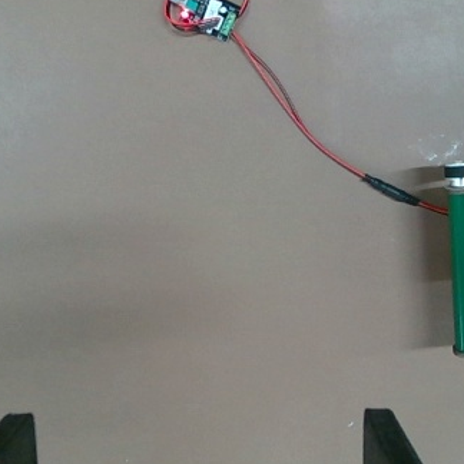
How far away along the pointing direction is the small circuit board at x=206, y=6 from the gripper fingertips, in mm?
372 mm
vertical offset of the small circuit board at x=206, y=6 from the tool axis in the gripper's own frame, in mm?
224 mm up
